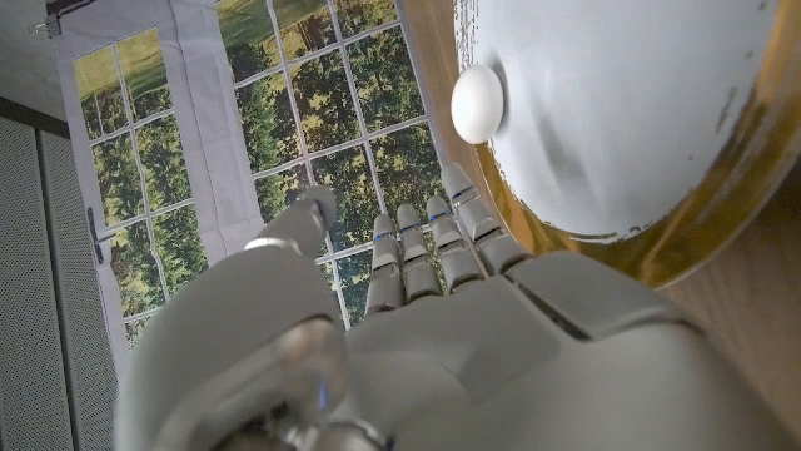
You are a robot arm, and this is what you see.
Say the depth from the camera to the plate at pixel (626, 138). Roughly 126 mm
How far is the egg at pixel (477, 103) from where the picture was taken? Roughly 225 mm
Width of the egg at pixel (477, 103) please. Roughly 42 mm
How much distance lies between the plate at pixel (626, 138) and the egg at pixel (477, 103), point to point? Roughly 120 mm
